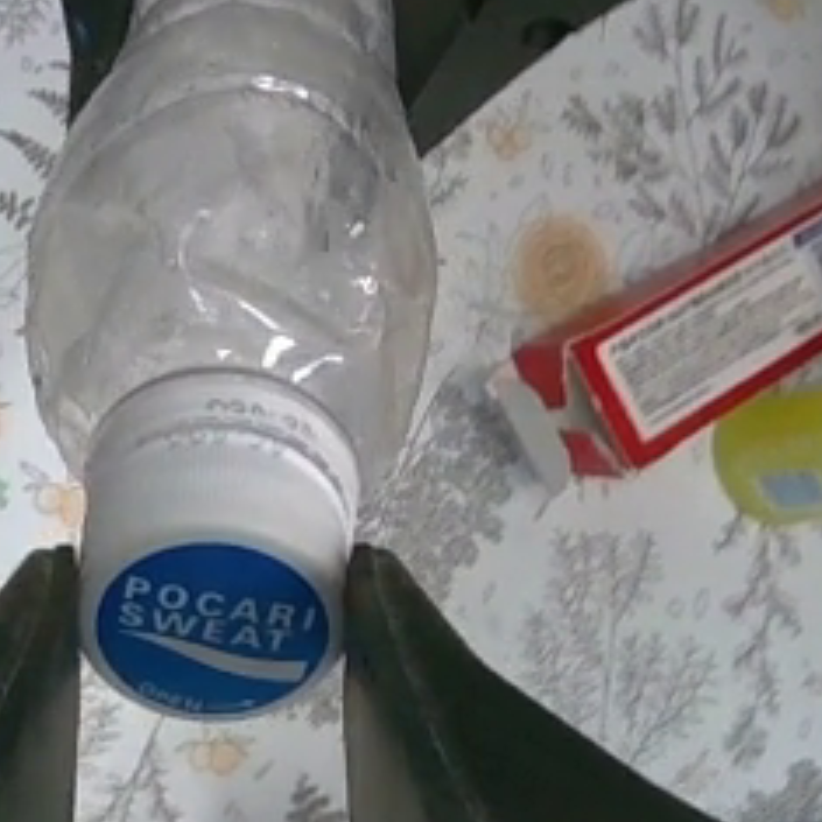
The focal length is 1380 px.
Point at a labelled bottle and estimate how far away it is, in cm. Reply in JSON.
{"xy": [236, 225], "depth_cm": 17.5}
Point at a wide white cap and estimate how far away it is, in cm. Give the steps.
Pixel: (218, 477)
Endpoints: (209, 716), (227, 371)
Span in pixels = sqrt((227 - 209)^2 + (716 - 371)^2) = 345 px
Physical span ≈ 3.7 cm
Distance from the camera = focal length * physical span / span in pixels = 1380 * 3.7 / 345 = 14.8 cm
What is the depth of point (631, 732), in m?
0.490
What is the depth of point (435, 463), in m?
0.483
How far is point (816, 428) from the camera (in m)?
0.463
